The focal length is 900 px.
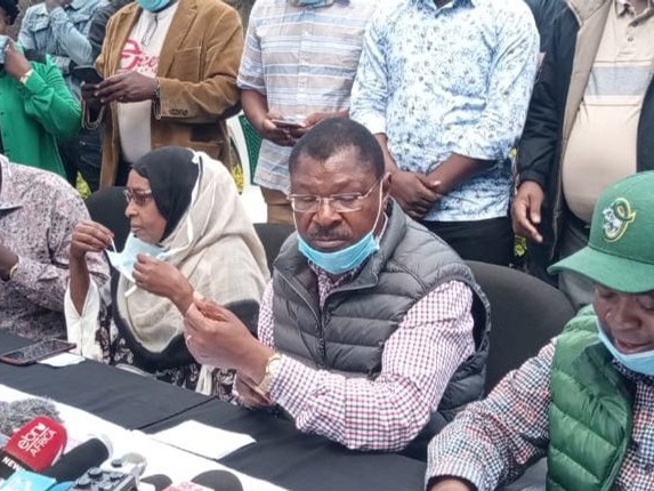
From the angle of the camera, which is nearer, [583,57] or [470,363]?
[470,363]

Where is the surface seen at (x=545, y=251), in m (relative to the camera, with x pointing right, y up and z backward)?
(0.69, -0.02, -2.85)

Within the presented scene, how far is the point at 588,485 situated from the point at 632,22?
157 cm

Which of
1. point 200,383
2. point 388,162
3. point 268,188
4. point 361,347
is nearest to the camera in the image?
point 361,347

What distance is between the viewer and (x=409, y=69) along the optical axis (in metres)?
2.87

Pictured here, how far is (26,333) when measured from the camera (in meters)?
2.78

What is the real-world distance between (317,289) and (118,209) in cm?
132

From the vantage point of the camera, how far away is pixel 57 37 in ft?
15.8

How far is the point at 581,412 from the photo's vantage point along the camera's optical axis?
1.54m

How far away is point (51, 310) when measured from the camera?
2756 mm

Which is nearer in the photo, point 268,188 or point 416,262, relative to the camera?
point 416,262

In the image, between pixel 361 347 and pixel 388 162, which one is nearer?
pixel 361 347

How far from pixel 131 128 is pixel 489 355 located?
6.67 ft

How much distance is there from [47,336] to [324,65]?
1.32m

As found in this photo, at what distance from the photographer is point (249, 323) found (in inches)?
96.8

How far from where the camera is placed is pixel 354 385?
69.9 inches

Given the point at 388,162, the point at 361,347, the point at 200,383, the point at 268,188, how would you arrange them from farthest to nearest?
the point at 268,188 → the point at 388,162 → the point at 200,383 → the point at 361,347

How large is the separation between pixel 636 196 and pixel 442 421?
716mm

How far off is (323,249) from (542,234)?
105 cm

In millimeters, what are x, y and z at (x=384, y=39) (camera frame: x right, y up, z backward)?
(188, 680, -2965)

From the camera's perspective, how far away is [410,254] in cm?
197

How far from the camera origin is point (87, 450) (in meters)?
1.50

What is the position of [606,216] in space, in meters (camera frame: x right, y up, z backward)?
(0.45, 0.05, -1.44)
